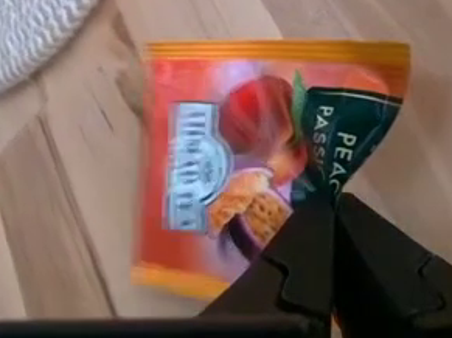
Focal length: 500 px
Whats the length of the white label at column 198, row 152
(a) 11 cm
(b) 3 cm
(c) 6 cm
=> b
